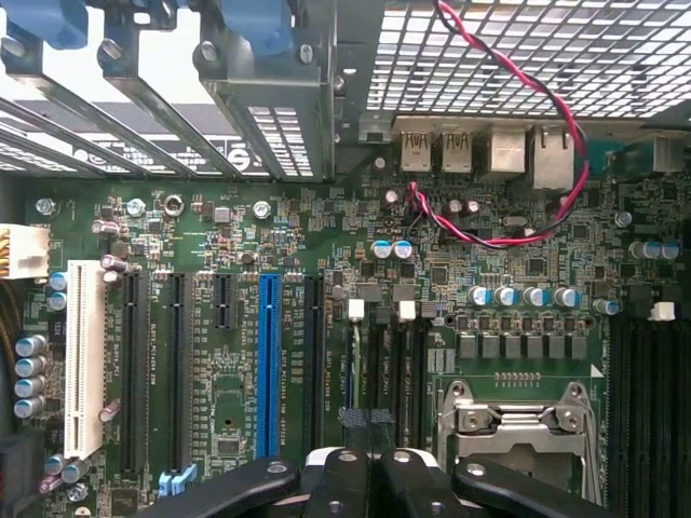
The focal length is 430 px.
Operator: Estimate how far from the lens the metal processor socket at pixel (519, 426) is.
Robot: The depth is 7.7in.
Operator: The motherboard at pixel (236, 215) is how far from the camera?
Robot: Estimated at 7.9in.
Operator: Does point (65, 155) appear closer to the camera than point (258, 191) in this picture?
Robot: Yes.
Operator: farther from camera: point (435, 287) than point (668, 108)?
Robot: Yes.
Operator: how far away is point (295, 175) from the camera in this shot
Robot: It's roughly 7.4in from the lens.
Operator: Estimate how far from the lens point (429, 233) is.
Robot: That's 8.0in.
Operator: What's the 3D distance the metal processor socket at pixel (519, 426) to the motherboard at pixel (236, 215)?
Robot: Somewhere around 6.5in.
Operator: What depth would a depth sensor at the camera report for point (122, 232)?
Robot: 7.8in or so.
